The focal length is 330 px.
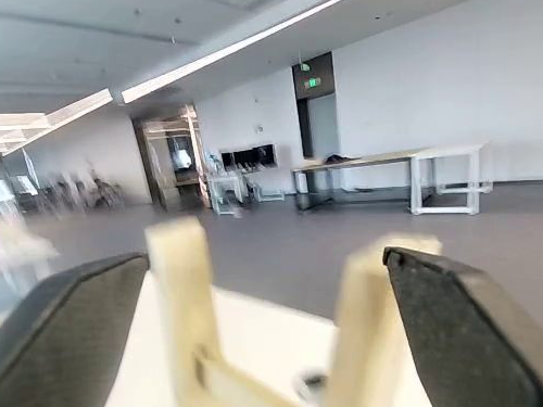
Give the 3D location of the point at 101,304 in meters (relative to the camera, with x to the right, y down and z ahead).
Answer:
(-0.038, 0.023, 0.074)

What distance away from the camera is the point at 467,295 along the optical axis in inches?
2.44

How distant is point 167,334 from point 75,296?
0.520ft

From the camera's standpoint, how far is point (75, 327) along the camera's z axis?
66mm

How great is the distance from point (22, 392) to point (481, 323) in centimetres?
8.0

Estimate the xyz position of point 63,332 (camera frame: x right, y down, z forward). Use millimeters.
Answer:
(-40, 25, 63)

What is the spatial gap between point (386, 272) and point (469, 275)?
0.045 meters

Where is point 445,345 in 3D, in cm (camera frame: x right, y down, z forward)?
(3.7, 3.0, 6.8)

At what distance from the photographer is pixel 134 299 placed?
90mm

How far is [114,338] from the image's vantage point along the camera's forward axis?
0.256 ft

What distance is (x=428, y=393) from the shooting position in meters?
0.074

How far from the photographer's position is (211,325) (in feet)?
0.705

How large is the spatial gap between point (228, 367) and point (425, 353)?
158mm

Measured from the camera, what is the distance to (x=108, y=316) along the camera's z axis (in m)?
0.076

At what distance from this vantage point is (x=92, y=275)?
0.072 metres

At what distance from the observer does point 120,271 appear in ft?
0.269
